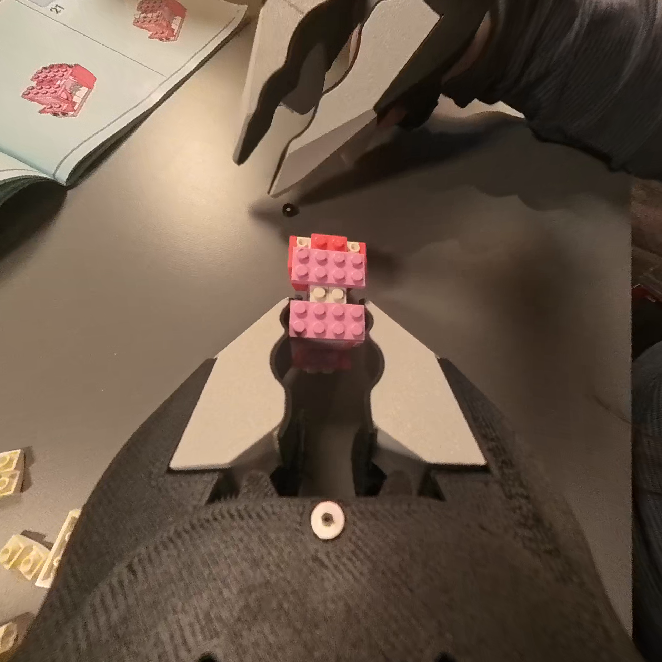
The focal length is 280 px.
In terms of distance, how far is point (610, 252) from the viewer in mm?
204

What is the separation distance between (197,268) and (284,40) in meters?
0.114

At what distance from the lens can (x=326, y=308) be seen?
0.117m

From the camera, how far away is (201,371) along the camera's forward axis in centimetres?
8.8

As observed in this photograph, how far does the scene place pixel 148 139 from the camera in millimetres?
171

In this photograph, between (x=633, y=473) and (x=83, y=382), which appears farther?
(x=633, y=473)

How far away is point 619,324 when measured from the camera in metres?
0.186

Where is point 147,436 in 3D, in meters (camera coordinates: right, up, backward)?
(-0.045, -0.026, -0.068)

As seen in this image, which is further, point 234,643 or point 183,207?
point 183,207

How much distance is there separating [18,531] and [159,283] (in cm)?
11.5

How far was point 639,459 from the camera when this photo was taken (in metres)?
0.197

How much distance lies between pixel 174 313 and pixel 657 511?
325 millimetres

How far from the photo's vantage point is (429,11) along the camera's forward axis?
0.117 metres

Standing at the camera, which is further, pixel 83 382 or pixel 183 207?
pixel 183 207

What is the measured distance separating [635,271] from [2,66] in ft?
5.596

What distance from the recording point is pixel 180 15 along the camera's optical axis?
0.205 meters

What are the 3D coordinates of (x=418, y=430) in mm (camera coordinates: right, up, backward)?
(22, -25, -71)
